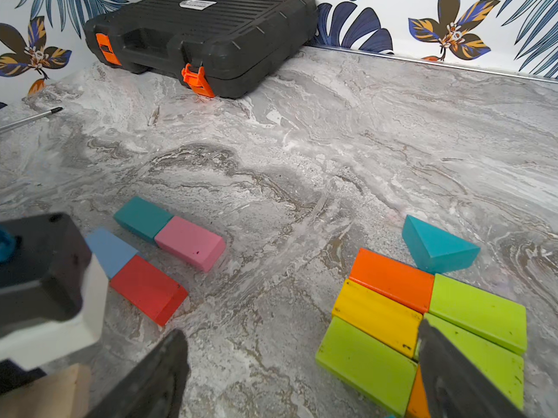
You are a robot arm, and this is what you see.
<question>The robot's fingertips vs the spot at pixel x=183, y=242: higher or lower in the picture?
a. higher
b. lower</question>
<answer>b</answer>
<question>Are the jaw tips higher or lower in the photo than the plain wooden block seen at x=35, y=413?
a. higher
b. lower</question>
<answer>a</answer>
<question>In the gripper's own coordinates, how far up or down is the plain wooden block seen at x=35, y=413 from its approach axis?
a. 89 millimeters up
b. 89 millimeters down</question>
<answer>b</answer>
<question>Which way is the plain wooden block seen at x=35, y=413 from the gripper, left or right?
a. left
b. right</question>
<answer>a</answer>
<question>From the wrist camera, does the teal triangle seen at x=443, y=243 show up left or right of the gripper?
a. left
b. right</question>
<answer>b</answer>
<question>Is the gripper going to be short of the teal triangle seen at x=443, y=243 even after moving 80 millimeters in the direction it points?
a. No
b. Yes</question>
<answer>b</answer>
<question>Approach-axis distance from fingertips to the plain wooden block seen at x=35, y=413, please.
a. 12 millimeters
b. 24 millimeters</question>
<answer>b</answer>
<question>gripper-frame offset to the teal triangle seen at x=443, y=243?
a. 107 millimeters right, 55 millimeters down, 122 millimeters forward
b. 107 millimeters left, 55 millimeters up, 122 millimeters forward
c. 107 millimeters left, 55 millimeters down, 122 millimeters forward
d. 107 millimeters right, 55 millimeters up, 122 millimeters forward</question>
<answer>a</answer>
